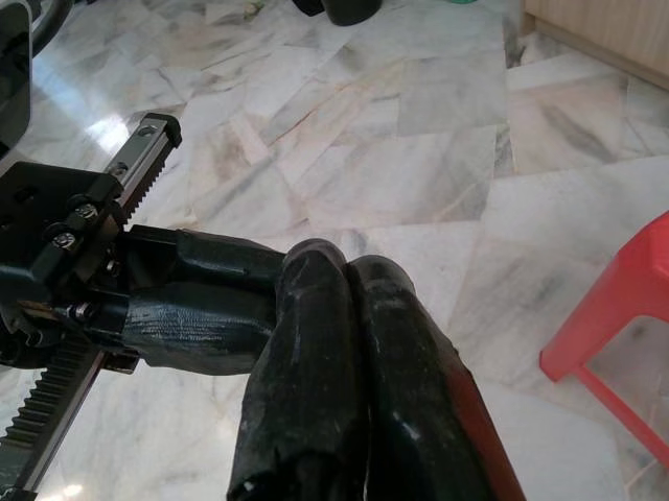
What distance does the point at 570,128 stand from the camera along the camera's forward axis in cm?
108.5

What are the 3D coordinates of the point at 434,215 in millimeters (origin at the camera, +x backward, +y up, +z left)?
(-1082, 77, -265)

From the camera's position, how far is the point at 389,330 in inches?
2.50

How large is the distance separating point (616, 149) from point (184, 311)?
1188 mm

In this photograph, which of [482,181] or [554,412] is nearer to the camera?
[554,412]

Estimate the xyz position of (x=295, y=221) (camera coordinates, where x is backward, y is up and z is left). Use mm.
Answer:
(-1235, 70, 105)

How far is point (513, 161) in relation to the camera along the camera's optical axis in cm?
109.0

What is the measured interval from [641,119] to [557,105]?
0.196 m

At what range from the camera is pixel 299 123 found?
148.0 cm

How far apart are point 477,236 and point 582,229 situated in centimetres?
22.6

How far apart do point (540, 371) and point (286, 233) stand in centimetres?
73.1

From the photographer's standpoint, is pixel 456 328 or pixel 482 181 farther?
pixel 482 181

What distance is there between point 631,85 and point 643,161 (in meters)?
0.263

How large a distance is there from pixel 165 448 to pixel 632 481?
919mm

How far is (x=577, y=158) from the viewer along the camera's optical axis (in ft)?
3.394

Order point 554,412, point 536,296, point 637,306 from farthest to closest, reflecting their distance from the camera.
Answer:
point 536,296
point 554,412
point 637,306

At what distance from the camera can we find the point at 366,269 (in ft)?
0.271

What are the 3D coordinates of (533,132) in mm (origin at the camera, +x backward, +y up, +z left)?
(-1119, 304, -542)

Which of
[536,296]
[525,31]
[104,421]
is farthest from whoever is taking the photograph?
[525,31]

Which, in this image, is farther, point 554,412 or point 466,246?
point 466,246

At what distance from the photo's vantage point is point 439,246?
3.372 feet

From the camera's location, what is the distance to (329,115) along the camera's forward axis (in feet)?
4.746

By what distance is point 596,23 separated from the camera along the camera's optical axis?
41.51 inches
